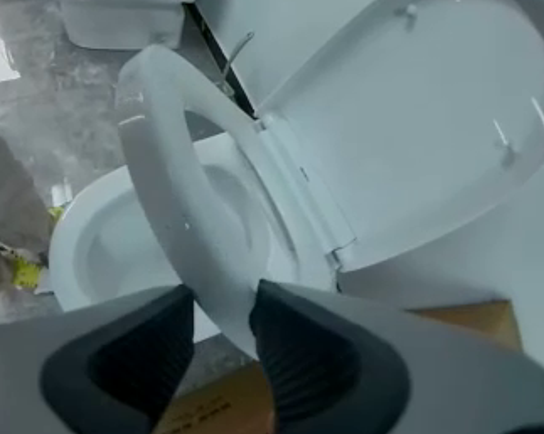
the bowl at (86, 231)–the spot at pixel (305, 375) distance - 17 inches
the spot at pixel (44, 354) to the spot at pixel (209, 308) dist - 3 inches
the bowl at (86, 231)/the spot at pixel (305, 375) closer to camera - the spot at pixel (305, 375)
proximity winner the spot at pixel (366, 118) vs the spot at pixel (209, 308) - the spot at pixel (209, 308)
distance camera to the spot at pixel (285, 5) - 26 inches
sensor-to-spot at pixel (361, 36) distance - 14 inches
